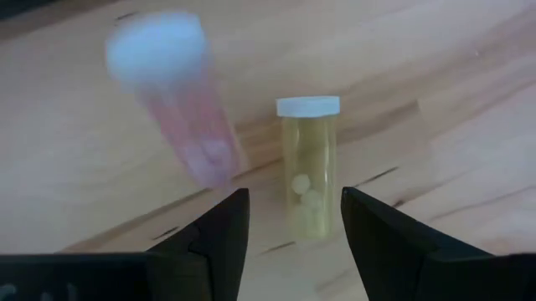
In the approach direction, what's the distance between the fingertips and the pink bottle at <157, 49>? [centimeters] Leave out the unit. 2.6
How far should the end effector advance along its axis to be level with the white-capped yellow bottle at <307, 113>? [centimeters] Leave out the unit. 1.3
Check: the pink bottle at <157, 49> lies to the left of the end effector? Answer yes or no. Yes
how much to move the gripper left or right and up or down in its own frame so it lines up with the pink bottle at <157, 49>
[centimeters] left 5.9, then up 5.8
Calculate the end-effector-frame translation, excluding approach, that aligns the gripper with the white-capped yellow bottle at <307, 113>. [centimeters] right 0.5, then up 3.3
